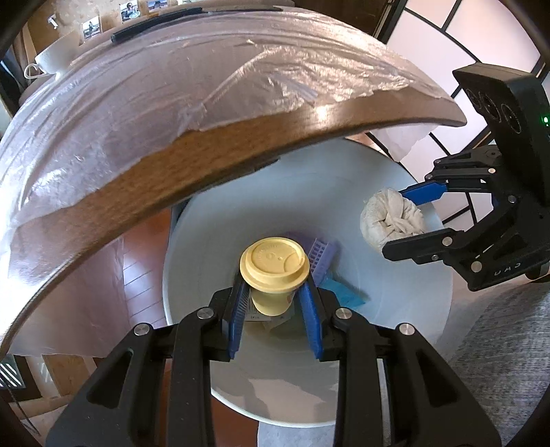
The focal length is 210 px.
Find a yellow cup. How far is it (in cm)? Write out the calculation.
Location: (274, 264)
Opposite edges: (263, 239), (290, 304)
Span in the image = √((290 − 263)² + (304 − 239)²) = 70 px
True span ≈ 3.6 cm
Depth = focal length × true span ÷ span in the image = 210 × 3.6 ÷ 70 = 10.8 cm
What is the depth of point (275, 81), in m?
0.12
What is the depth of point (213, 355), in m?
0.06
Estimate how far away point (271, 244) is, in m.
0.11
